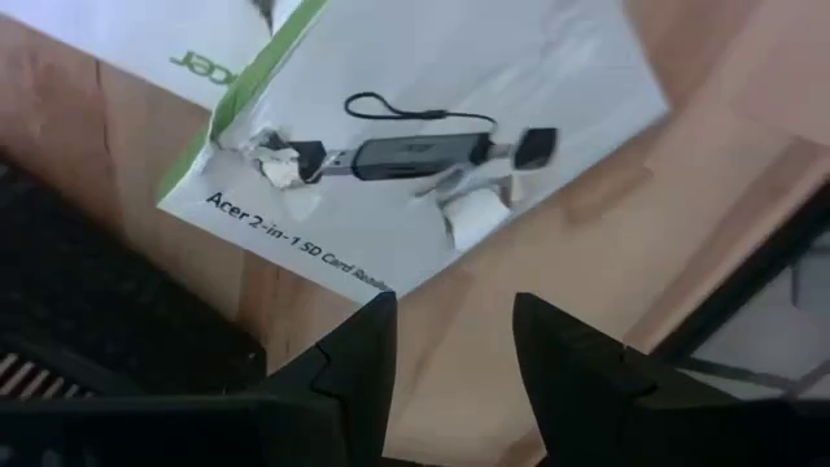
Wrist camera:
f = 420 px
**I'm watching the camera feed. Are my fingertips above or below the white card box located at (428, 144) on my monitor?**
Below.

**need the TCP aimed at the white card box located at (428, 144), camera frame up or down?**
Up.

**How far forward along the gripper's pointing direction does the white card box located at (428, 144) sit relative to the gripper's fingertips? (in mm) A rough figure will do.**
39 millimetres.

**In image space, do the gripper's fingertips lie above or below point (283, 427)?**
Above.

